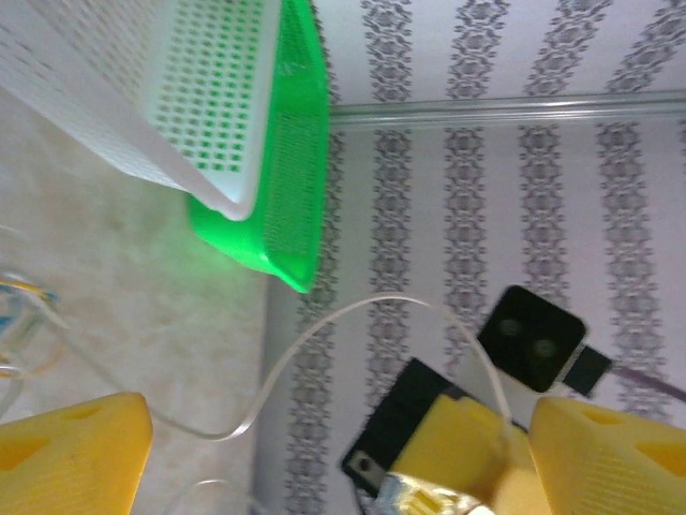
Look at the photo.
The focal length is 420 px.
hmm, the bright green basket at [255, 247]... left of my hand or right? Left
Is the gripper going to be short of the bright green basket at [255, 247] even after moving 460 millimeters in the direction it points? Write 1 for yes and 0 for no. 0
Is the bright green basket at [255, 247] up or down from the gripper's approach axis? Down
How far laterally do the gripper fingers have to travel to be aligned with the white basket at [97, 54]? 182 millimeters left
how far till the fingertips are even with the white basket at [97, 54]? 278 millimeters
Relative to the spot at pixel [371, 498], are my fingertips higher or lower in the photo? Higher
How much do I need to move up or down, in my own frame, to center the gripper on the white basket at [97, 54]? 74 millimeters up
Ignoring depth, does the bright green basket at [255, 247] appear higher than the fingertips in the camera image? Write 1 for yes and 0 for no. 1
